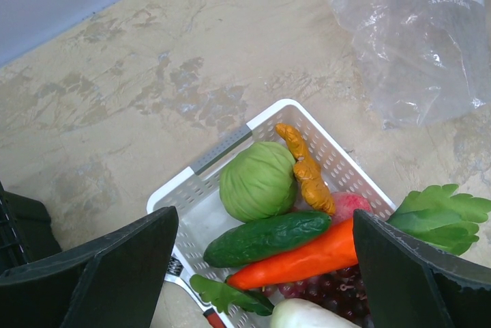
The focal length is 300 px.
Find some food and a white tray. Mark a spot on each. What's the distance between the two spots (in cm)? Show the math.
Food: pixel (261, 238), depth ≈ 29.3 cm
White tray: pixel (189, 193), depth ≈ 35.3 cm
Gap in the image plane ≈ 9.9 cm
Depth gap = 35.3 - 29.3 = 6.0 cm
Distance = sqrt(gap in the image plane^2 + depth gap^2) = sqrt(9.9^2 + 6.0^2) = 11.6 cm
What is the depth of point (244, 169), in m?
0.319
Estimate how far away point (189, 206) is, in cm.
37.9
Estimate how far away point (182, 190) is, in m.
0.333
